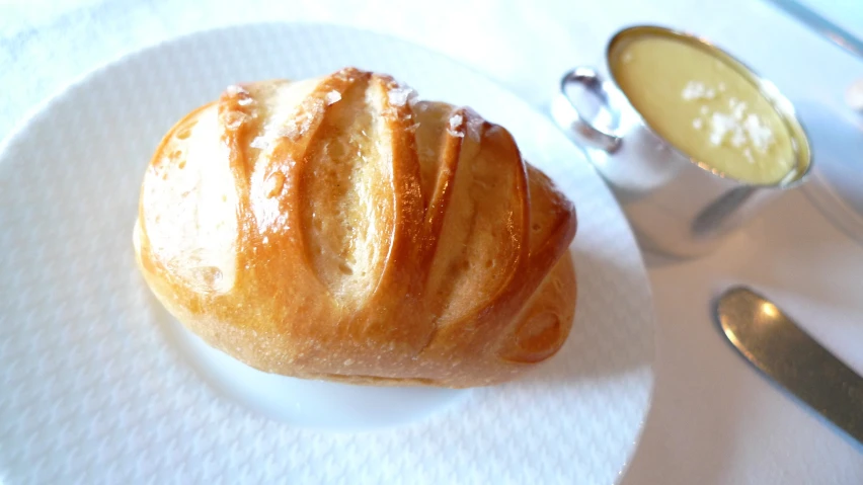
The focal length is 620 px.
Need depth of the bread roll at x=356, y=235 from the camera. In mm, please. 124 mm
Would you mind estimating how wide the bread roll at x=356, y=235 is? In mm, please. 63 mm
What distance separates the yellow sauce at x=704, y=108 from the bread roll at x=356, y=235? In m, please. 0.114 m
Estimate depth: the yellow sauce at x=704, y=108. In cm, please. 17.8 cm
